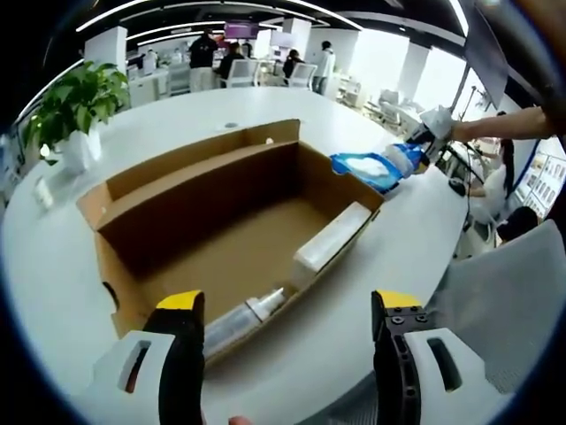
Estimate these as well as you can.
Comparing pixel column 167, row 191 and pixel column 416, row 142, the more distant object is pixel column 416, row 142.
From pixel column 382, row 324 to pixel column 167, row 191 it is 20.8 centimetres.
The z-distance from the camera to pixel column 378, row 242 is 27.7 centimetres.
The depth of pixel column 355, row 284 is 22.3 centimetres.
The additional distance from the camera to pixel column 436, row 157, beyond pixel column 382, row 324, is 27.3 centimetres.
Pixel column 283, row 351 appears at a camera distance of 15.6 centimetres.
Pixel column 436, row 157 and pixel column 355, row 284 sit about 38.6 centimetres from each other.
